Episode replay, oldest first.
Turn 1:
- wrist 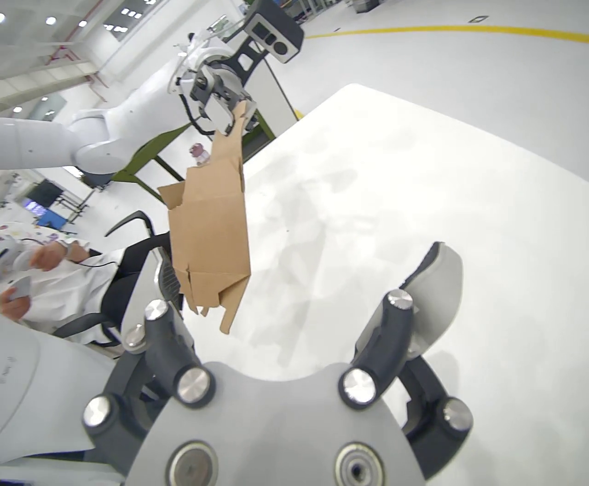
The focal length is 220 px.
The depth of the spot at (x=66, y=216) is four hundred eighteen centimetres.
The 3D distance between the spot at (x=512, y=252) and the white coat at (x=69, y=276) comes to one hundred eleven centimetres.
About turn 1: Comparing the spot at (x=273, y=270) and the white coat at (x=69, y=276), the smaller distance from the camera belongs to the spot at (x=273, y=270).
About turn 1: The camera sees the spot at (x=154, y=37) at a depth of four hundred fifty-three centimetres.
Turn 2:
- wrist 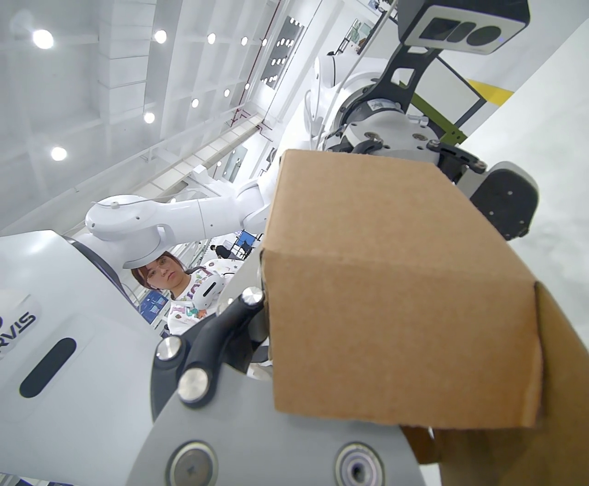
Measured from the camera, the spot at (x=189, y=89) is four hundred ninety-eight centimetres away.
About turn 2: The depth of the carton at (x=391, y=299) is five centimetres.
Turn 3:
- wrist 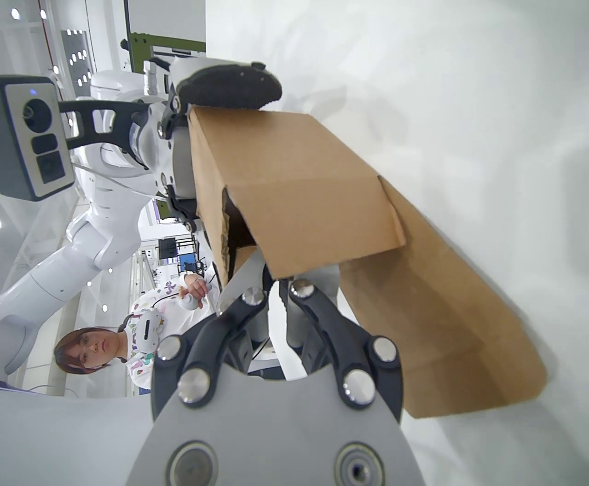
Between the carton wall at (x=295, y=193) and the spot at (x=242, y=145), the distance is four centimetres.
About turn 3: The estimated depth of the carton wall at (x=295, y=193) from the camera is nine centimetres.
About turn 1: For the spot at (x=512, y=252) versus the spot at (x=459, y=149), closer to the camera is the spot at (x=512, y=252).
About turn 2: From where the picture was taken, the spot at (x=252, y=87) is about six hundred fifty centimetres away.
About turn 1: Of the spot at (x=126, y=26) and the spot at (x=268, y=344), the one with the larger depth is the spot at (x=126, y=26).
